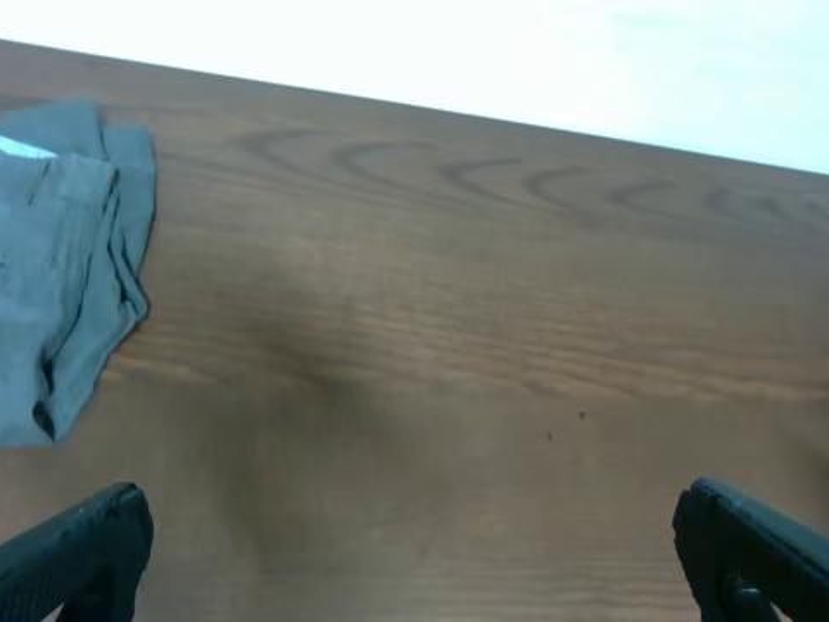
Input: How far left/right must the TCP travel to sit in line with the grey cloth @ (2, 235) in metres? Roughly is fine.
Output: left: 0.29
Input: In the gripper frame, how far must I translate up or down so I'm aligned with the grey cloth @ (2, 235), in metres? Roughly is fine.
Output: down: 0.05
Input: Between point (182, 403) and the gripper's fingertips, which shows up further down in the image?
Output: the gripper's fingertips
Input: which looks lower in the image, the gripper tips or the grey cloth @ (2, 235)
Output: the gripper tips
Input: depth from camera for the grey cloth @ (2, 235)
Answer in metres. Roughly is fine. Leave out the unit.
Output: 0.40
